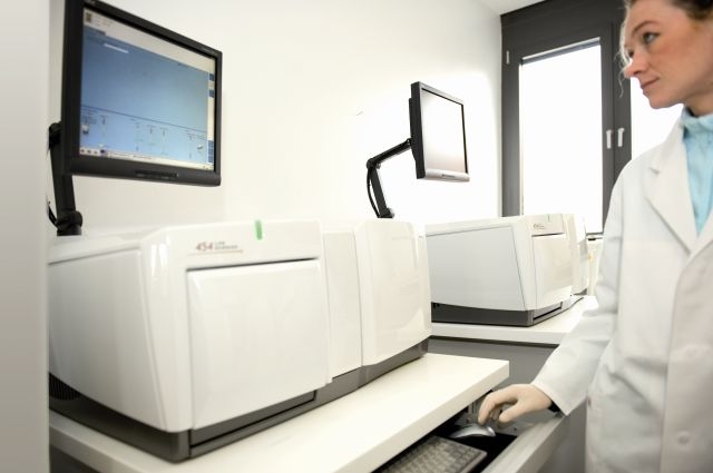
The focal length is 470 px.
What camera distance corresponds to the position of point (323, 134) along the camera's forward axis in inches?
64.4

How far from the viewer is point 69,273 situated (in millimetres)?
679

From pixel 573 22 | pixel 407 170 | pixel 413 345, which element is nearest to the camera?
pixel 413 345

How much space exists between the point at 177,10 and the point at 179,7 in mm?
14

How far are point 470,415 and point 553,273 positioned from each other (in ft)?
2.05

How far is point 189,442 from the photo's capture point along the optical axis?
1.96ft

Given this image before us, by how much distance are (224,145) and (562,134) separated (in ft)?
7.58

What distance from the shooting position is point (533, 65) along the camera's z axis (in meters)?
2.98

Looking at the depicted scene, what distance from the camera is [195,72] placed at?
88 cm

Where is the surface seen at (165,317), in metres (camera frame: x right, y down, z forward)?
(-0.22, 0.10, 0.55)

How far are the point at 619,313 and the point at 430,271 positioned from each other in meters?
0.68

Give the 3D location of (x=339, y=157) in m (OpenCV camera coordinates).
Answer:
(-0.06, -0.29, 1.70)

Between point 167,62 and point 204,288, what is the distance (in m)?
0.48

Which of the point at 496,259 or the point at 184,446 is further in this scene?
the point at 496,259

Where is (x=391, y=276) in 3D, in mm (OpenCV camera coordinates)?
(69, 78, 913)

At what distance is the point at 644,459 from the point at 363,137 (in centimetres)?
134

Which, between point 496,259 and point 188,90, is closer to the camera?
point 188,90

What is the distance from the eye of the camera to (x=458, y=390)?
2.81ft

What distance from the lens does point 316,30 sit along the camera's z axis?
1.62m

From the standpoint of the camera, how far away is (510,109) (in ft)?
9.61

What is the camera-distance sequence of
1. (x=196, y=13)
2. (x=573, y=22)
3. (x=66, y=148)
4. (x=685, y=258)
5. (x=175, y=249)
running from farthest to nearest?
(x=573, y=22) > (x=196, y=13) > (x=685, y=258) > (x=66, y=148) > (x=175, y=249)

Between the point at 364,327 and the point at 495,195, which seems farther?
the point at 495,195

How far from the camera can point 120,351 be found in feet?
1.97
